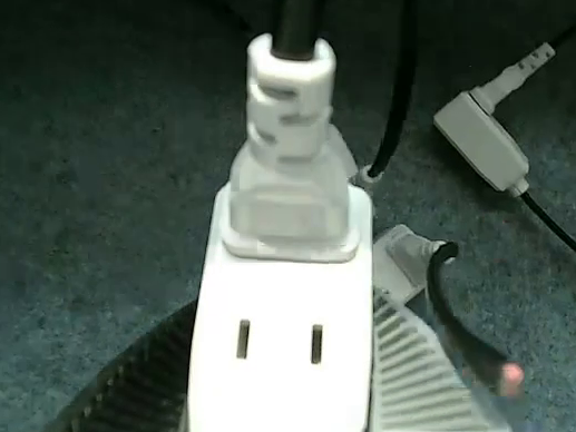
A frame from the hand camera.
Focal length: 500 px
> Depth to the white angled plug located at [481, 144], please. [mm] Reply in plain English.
The z-distance from the camera to the white angled plug located at [481, 144] is 248 mm.
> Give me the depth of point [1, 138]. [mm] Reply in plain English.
From the lens, point [1, 138] is about 230 mm away.
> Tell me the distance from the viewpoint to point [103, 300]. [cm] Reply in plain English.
Point [103, 300] has a depth from the camera of 22.4 cm.
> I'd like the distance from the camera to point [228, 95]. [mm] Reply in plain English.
The distance from the camera to point [228, 95] is 253 mm.
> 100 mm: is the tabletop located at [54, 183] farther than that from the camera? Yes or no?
Yes
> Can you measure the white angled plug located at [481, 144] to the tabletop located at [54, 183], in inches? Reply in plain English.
The actual distance between the white angled plug located at [481, 144] and the tabletop located at [54, 183] is close to 8.0 in.
